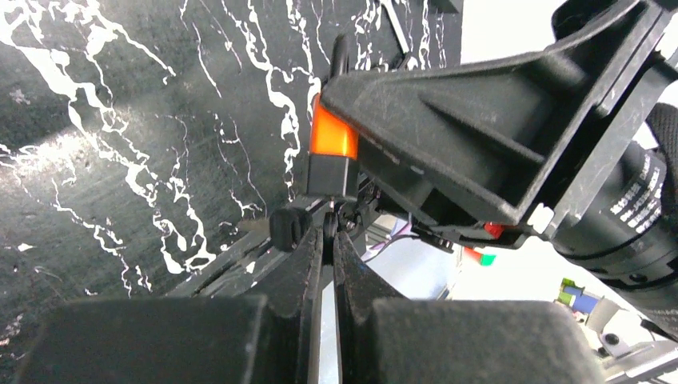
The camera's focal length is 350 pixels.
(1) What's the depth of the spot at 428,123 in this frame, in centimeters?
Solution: The depth is 12.9 centimeters.
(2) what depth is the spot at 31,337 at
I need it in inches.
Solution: 8.7 inches or so.
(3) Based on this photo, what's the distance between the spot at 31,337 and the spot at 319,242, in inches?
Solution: approx 8.8 inches
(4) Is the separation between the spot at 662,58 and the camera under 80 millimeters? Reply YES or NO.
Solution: NO
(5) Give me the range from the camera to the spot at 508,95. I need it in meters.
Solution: Around 0.132 meters.
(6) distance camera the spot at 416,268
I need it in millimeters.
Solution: Close to 700 millimeters.
